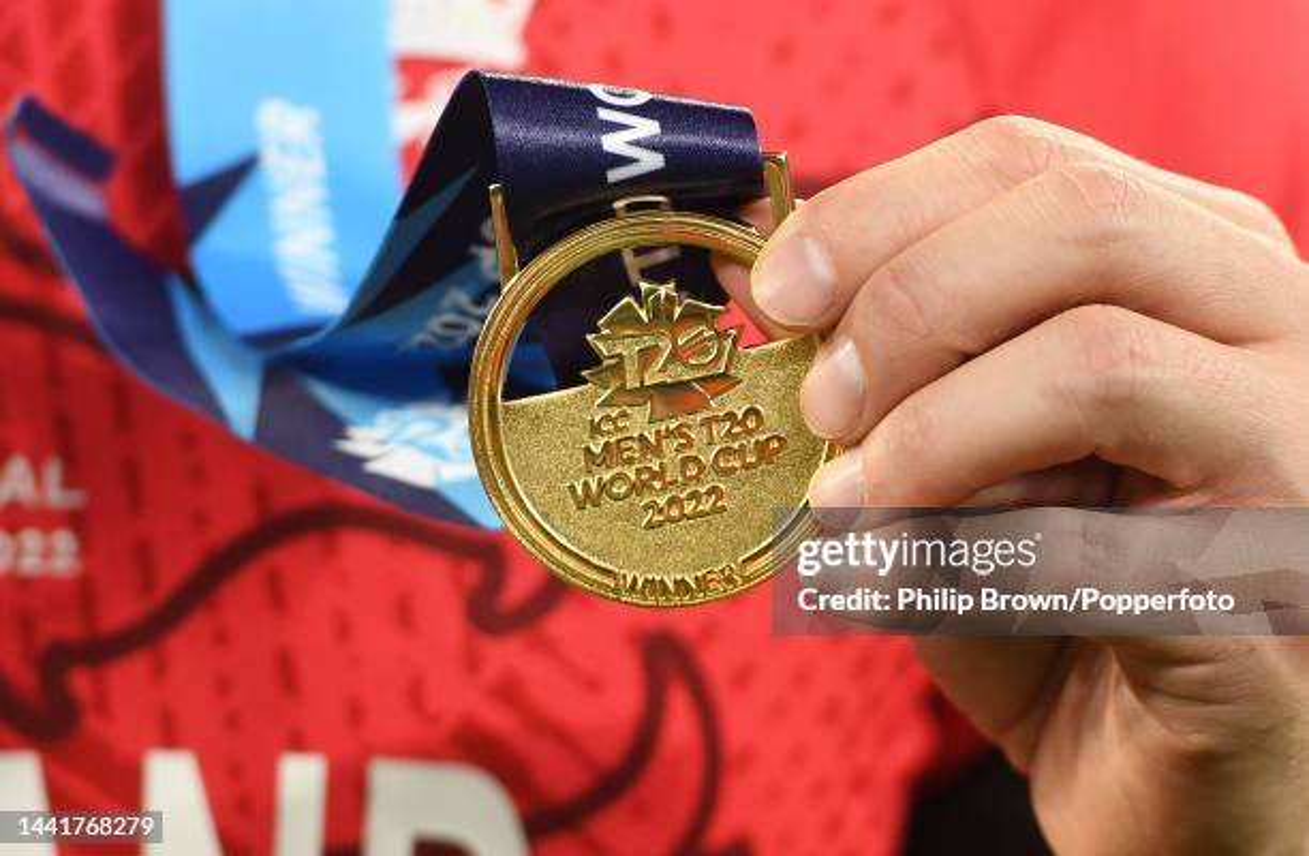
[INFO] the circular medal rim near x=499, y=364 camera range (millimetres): 336
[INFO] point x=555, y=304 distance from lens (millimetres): 341
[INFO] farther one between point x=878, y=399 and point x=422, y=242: point x=422, y=242
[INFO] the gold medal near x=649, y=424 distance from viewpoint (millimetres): 336
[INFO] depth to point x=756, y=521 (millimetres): 342
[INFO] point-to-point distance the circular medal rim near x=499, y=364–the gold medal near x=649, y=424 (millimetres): 25
